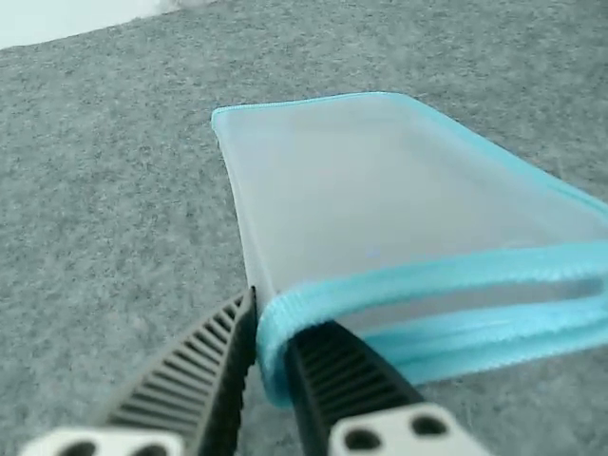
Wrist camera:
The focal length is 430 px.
Query: How much is the distance from the surface at column 188, row 418 to the surface at column 185, row 157 (metres)?
Result: approximately 0.227 m
Query: Find the real distance, not the image one, between the surface at column 164, row 230 and the surface at column 158, row 180. In metres, please.
Result: approximately 0.040 m
Query: What distance separates the surface at column 364, row 141 from the camera (metres)?
Result: approximately 0.252 m
Query: The surface at column 188, row 418 and the surface at column 164, row 230: which is further from the camera?
Result: the surface at column 164, row 230
Query: Measure the straight-line distance from the surface at column 591, row 142 to the surface at column 105, row 198. In metres, please.
Result: approximately 0.308 m
